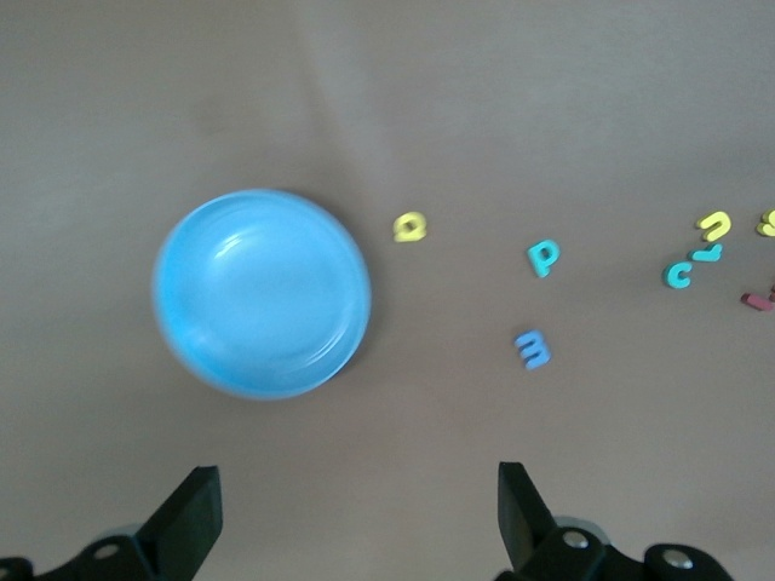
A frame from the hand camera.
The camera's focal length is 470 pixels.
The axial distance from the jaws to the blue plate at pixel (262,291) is 29.3 centimetres.
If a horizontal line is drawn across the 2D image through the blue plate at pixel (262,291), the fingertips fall below it.
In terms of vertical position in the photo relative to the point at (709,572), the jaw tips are further up.
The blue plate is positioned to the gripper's left.
